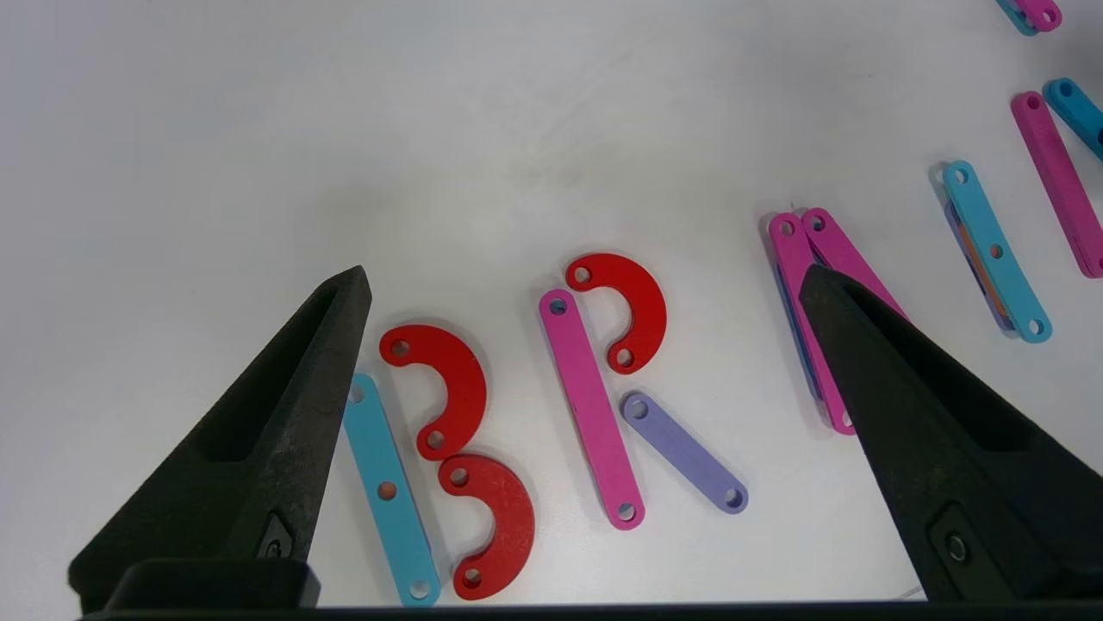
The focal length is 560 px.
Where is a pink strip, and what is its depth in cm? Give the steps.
Position in the image: (572, 352)
Endpoints: (552, 291), (631, 528)
Span in the image = sqrt((631 - 552)^2 + (528 - 291)^2) = 250 px
True span ≈ 13.1 cm
Distance = focal length * true span / span in the image = 560 * 13.1 / 250 = 29.3 cm
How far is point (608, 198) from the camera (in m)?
0.32
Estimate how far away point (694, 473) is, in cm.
30.1
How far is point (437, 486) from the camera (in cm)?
28.7
